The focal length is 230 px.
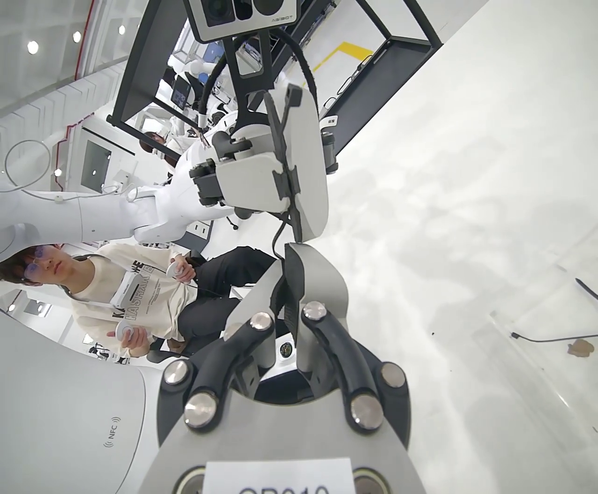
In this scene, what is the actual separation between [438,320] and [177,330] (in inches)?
37.70

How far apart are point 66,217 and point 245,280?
0.575 metres

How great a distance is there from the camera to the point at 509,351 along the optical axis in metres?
0.154

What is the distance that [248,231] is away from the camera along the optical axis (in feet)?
5.829

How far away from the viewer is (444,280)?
21.0 centimetres

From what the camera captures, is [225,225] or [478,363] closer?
[478,363]

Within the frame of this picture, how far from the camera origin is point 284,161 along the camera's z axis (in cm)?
9.7

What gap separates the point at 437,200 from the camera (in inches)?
9.64

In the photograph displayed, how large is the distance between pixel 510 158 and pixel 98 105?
4392mm

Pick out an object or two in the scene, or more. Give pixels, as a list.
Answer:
- thin black plastic zip tie (274, 245)

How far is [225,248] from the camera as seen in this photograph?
2031 millimetres

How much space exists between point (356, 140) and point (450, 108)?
0.160m

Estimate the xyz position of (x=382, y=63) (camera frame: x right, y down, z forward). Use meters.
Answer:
(0.317, -0.610, 0.741)

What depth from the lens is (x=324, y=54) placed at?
7.293 feet

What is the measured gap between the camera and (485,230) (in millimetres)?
197

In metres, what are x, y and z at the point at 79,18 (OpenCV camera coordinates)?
(-2.578, -2.684, 2.323)

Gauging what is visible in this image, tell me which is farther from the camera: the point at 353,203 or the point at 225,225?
the point at 225,225
